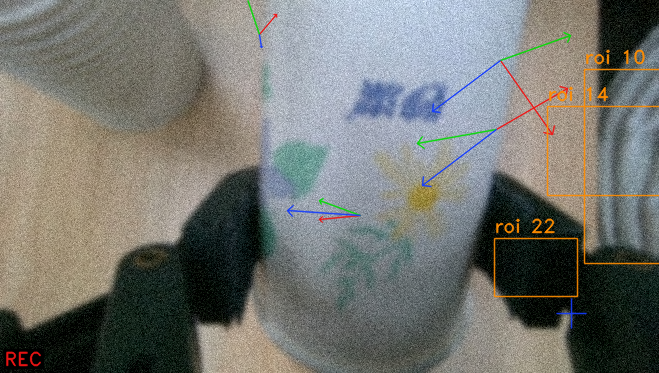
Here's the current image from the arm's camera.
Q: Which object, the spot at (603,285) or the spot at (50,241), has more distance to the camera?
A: spot at (50,241)
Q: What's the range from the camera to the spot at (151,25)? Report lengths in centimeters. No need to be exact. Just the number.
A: 13
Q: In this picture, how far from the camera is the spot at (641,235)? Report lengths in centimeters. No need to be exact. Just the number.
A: 20
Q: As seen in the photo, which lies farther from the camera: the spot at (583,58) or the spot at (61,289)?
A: spot at (583,58)
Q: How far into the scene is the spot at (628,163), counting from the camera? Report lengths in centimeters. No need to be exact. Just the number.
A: 20
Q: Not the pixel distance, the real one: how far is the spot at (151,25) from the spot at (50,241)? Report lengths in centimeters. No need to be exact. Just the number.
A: 12
